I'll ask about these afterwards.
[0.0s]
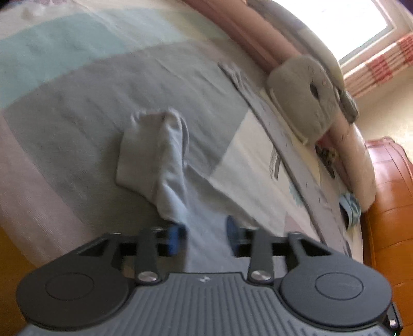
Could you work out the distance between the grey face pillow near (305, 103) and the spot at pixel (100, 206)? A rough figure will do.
~65 cm.
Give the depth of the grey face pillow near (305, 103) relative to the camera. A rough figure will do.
~56 cm.
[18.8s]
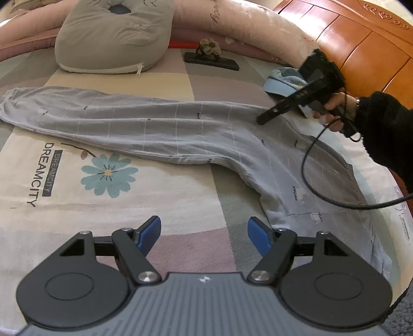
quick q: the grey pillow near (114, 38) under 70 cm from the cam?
Yes.
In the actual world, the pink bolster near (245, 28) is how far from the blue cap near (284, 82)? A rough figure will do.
~26 cm.
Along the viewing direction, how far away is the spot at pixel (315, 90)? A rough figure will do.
~29 cm.
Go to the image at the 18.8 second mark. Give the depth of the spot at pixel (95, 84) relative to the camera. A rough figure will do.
~31 cm.
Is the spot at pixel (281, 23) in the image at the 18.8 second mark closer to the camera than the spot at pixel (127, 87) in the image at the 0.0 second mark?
No.
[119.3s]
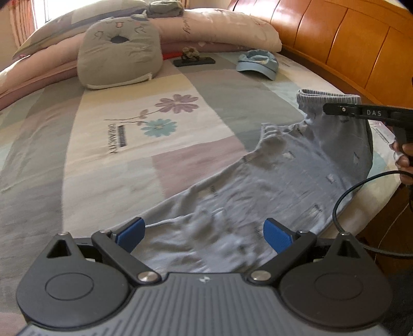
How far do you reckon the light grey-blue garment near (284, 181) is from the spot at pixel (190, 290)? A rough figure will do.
~29 cm.
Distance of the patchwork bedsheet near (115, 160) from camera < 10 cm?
No.
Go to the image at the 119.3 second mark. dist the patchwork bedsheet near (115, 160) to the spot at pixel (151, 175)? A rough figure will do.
~8 cm.
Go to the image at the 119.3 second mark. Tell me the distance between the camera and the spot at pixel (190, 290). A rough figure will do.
~5 cm.
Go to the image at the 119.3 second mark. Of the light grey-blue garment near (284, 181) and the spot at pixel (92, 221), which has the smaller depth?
The spot at pixel (92, 221).
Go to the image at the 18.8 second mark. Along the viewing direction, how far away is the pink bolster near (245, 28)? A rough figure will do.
~51 cm.
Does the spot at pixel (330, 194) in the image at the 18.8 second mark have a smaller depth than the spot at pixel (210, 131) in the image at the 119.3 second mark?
Yes.
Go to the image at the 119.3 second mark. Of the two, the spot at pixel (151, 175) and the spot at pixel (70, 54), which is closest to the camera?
The spot at pixel (151, 175).
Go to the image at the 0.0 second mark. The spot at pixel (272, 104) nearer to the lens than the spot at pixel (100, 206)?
No.
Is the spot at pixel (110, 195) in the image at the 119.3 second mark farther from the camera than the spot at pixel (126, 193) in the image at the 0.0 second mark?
Yes.
